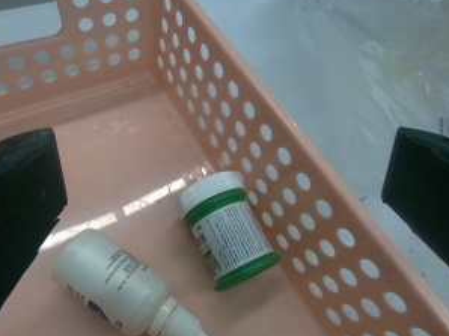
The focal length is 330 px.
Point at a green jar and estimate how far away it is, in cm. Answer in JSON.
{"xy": [229, 229], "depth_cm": 16.7}
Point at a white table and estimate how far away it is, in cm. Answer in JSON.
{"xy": [309, 62], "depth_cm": 28.9}
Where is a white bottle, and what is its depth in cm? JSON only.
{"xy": [115, 285], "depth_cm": 15.0}
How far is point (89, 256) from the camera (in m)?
0.15
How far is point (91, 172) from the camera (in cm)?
20.8
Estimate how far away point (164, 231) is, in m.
0.20
